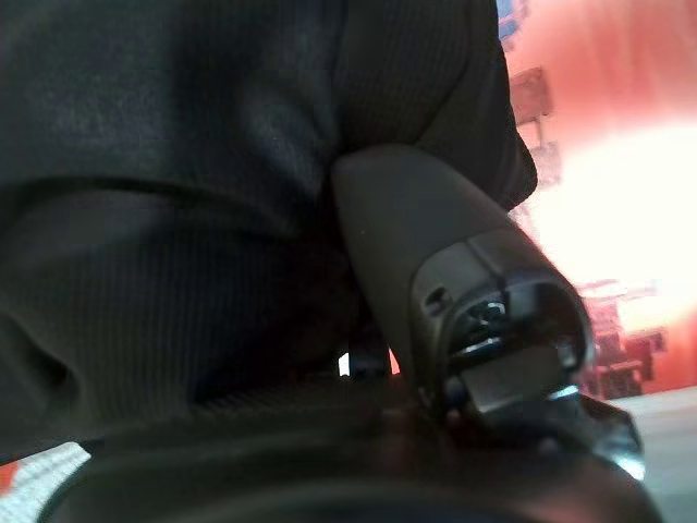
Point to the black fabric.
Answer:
[163, 163]

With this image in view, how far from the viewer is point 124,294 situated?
2.67 inches
